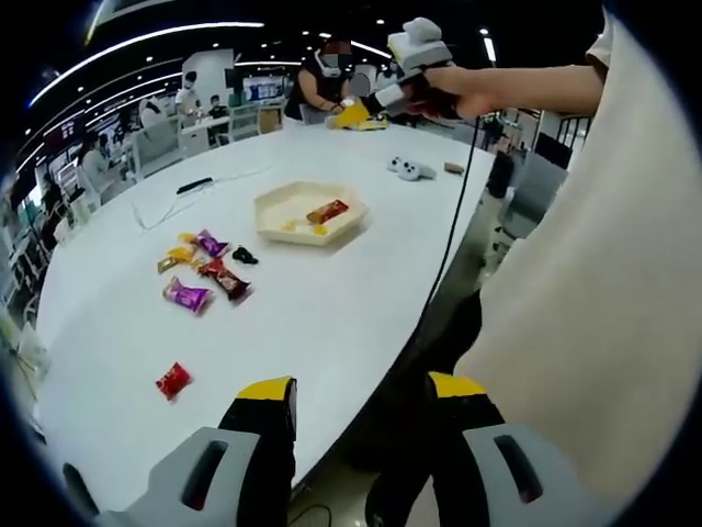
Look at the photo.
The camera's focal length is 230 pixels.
Could you estimate how far point x=372, y=266 is from the camera? (in centimetres) Just the number.
35.0
Give the depth of point x=351, y=389 relative to the camera. (in centimetres) Just the number.
20.9
What's the camera's distance to point x=169, y=177? (in centimetres) Just the number.
70.5
Which is closer to the camera if you compare point x=208, y=376 and point x=355, y=280?
point x=208, y=376
Is point x=499, y=418 less than 12 centimetres out from the lens? Yes or no?
yes
How far away does point x=314, y=133 sit from the point where this was shot? (in centimetres) Just the number.
125.9
Measure how far point x=355, y=280 and point x=208, y=376 are from each other. (in centimetres) Just the number.
22.8
